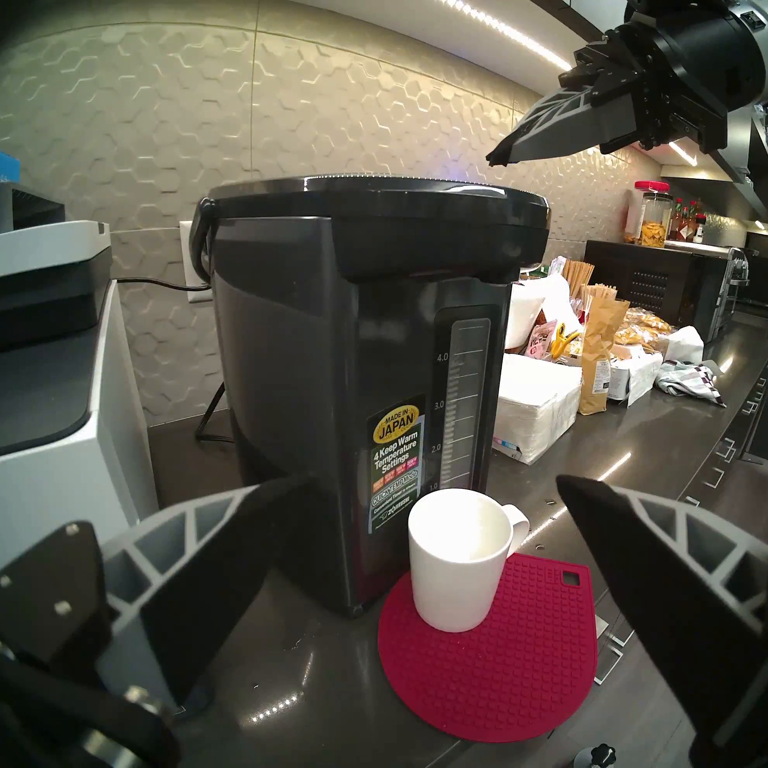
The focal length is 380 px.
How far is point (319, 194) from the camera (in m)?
0.18
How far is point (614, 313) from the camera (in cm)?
62.9
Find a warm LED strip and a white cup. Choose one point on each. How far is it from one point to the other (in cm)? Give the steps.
Warm LED strip: at (465, 9), depth ≈ 49.0 cm
White cup: at (462, 534), depth ≈ 31.5 cm
Gap in the image plane ≈ 71.2 cm
Depth gap = 49.0 - 31.5 = 17.5 cm
Straight-line distance = √(gap in the image plane² + depth gap²) = √(71.2² + 17.5²) = 73.3 cm
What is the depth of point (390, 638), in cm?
28.1
